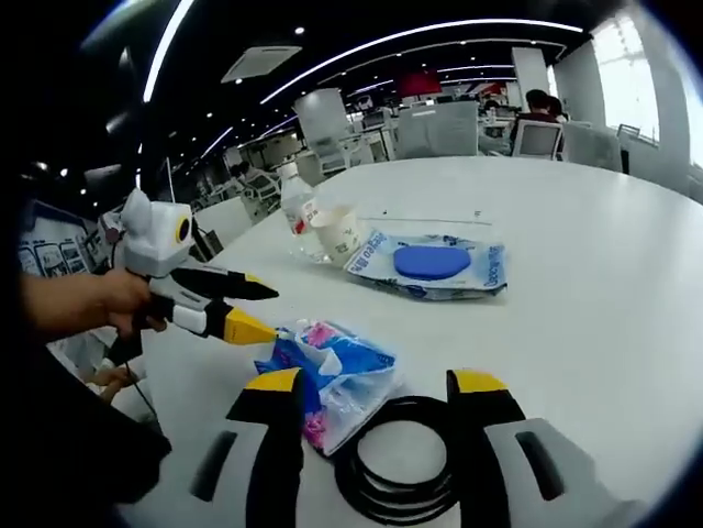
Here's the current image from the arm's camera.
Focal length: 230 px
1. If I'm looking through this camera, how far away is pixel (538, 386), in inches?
Somewhere near 5.8 in.
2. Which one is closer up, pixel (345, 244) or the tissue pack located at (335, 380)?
The tissue pack located at (335, 380) is closer.
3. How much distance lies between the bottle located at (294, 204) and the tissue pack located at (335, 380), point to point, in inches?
They're about 11.1 in apart.
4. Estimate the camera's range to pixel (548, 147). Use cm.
That's 121.7 cm.
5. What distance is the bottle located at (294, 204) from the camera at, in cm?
About 34.5 cm from the camera.
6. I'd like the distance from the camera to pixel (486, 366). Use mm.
Its depth is about 184 mm.
